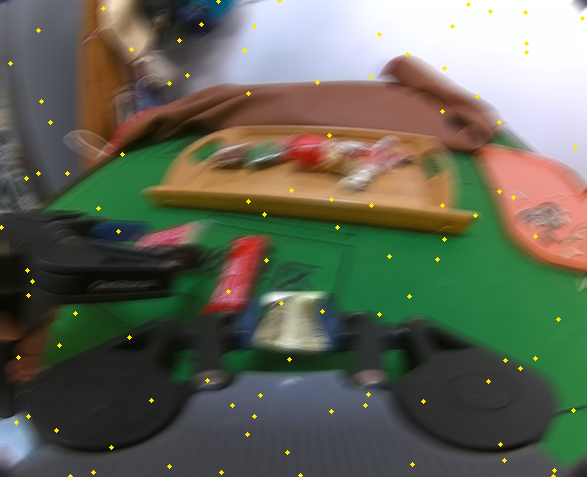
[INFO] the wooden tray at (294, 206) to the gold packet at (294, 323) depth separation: 5.5 inches
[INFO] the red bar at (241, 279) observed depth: 7.9 inches
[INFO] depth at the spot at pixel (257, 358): 6.4 inches
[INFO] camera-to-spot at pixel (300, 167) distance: 14.4 inches
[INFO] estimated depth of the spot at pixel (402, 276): 8.3 inches
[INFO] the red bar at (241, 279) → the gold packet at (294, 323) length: 3.2 inches
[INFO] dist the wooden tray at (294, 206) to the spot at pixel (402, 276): 4.9 inches
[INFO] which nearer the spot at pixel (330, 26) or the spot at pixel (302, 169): The spot at pixel (302, 169)
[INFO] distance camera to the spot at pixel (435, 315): 7.0 inches
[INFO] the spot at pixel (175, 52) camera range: 27.6 inches
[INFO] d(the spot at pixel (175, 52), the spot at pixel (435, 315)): 38.2 inches
